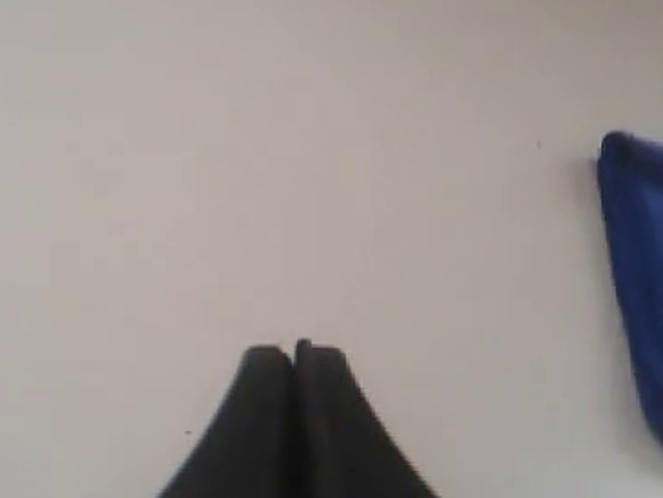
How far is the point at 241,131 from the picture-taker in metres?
0.349

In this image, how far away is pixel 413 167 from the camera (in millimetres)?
367

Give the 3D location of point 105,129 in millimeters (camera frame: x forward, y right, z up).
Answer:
(324, -84, 44)

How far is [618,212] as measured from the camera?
374 millimetres

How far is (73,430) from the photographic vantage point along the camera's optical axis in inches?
9.37

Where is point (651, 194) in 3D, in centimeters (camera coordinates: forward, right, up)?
(37.8, 13.2, 2.3)

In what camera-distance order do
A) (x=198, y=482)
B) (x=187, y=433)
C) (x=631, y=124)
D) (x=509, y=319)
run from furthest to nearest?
1. (x=631, y=124)
2. (x=509, y=319)
3. (x=187, y=433)
4. (x=198, y=482)

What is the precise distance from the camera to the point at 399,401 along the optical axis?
281mm

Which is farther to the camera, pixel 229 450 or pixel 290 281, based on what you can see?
pixel 290 281

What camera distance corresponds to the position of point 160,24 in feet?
1.257

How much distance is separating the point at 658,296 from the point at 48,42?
0.835 ft

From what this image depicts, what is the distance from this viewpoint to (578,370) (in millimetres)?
316

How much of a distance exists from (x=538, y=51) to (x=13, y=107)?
27.9 cm

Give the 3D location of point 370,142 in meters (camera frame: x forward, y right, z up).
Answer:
(0.371, 0.016, 0.045)

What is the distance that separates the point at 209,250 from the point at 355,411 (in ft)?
0.674

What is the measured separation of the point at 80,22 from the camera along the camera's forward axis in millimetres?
366

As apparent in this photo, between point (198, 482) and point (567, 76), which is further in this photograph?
point (567, 76)

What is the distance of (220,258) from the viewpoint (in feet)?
0.977

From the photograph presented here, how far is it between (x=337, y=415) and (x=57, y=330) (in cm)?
17.9

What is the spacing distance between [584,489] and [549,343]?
0.056 meters

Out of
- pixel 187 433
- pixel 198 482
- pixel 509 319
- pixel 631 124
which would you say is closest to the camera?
pixel 198 482

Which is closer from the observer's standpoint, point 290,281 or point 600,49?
point 290,281

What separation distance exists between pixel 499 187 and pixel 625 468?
128mm
